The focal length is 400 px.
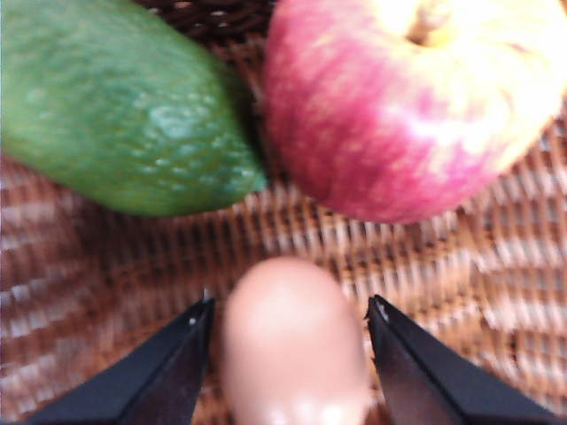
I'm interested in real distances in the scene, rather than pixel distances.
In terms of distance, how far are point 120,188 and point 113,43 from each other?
0.033 m

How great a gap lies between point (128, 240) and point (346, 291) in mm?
79

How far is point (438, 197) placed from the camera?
89mm

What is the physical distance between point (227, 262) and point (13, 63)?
84 mm

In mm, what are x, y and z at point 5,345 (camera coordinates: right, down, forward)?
(-75, 35, 104)

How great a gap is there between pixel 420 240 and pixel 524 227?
0.033m

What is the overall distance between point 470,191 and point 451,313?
74mm

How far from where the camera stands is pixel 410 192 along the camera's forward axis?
0.286 feet

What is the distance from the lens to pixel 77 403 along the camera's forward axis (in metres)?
0.072

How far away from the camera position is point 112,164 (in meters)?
0.094

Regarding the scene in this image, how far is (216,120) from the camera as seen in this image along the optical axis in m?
0.100

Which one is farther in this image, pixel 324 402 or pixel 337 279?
pixel 337 279

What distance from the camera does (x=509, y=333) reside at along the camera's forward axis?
5.63 inches

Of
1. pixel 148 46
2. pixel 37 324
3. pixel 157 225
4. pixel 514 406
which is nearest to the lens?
pixel 514 406

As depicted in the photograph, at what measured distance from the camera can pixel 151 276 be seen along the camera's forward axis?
14.0cm

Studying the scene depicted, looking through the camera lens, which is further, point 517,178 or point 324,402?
point 517,178

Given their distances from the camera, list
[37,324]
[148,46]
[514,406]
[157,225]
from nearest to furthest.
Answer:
[514,406]
[148,46]
[37,324]
[157,225]

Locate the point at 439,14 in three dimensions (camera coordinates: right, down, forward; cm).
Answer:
(2.9, -4.0, 8.2)

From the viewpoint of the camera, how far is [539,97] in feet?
0.272

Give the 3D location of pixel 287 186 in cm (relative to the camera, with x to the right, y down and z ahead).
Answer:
(-0.3, -0.9, 14.5)

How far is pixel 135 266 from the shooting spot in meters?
0.140

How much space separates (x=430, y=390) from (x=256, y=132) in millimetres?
76

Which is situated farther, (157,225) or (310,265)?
(157,225)
